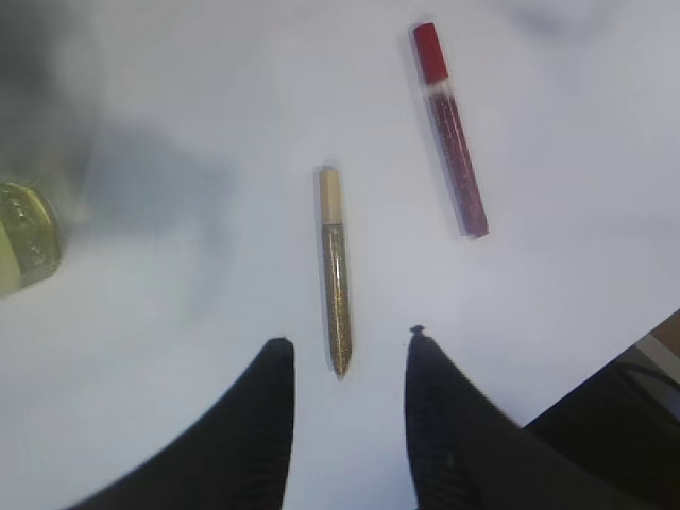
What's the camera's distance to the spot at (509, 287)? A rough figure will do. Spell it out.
Three hundred thirty-eight millimetres.
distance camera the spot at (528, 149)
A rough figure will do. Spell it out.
Three hundred twenty-seven millimetres.
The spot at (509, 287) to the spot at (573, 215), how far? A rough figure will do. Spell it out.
Sixty-one millimetres.
